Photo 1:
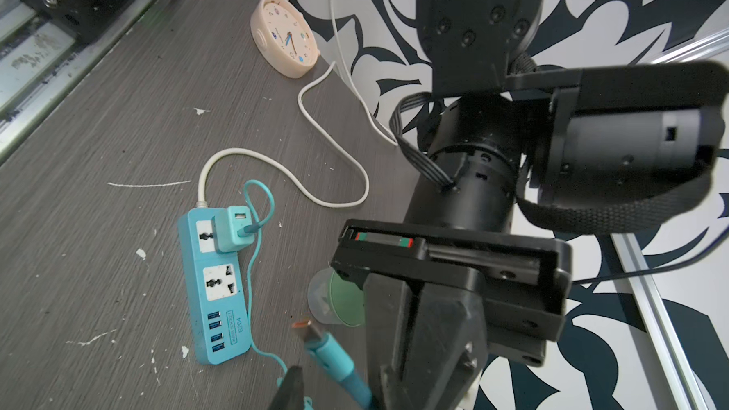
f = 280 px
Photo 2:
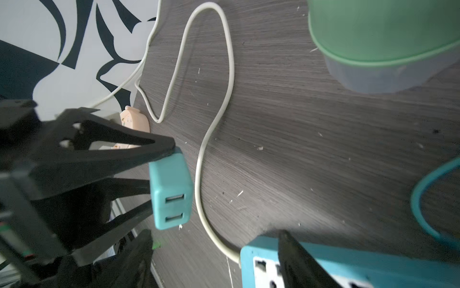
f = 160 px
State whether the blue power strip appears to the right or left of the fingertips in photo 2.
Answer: right
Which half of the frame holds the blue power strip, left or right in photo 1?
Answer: left
